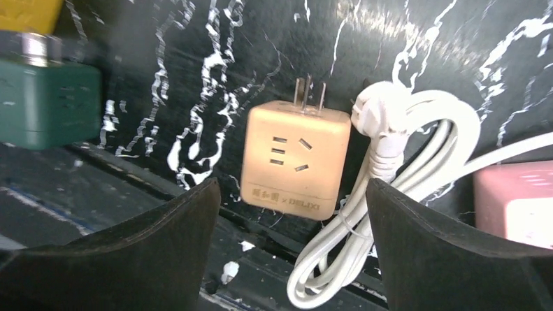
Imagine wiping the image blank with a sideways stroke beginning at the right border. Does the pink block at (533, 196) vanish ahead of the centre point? yes
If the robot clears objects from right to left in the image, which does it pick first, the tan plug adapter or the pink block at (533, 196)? the pink block
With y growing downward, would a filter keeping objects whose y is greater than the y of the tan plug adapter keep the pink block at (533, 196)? yes
